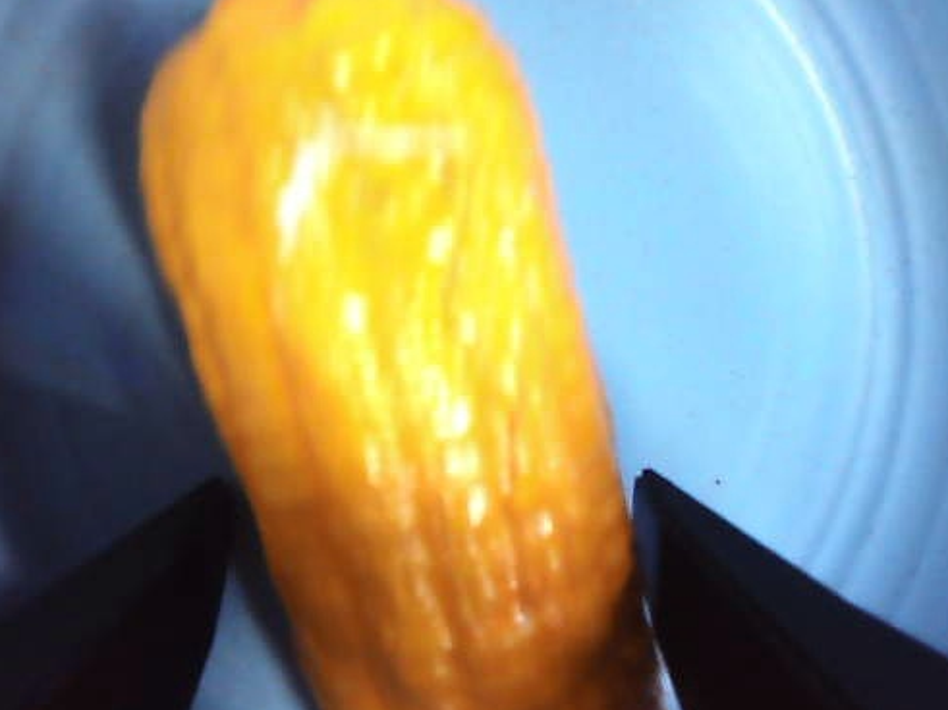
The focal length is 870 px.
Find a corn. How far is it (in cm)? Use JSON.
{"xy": [402, 404], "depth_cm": 8.9}
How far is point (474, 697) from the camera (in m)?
0.09
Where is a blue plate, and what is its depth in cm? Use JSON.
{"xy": [808, 211], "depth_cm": 17.4}
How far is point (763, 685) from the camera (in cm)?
8.4
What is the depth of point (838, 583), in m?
0.17
